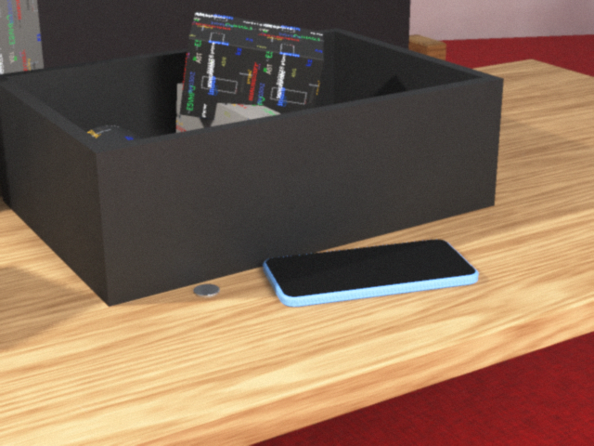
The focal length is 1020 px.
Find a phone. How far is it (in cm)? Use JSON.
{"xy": [368, 272], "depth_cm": 79.1}
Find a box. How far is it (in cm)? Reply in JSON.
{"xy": [250, 65], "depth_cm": 90.6}
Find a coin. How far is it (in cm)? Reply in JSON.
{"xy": [206, 290], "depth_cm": 77.8}
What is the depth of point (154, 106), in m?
1.00
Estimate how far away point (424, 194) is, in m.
0.89
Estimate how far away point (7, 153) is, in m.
0.91
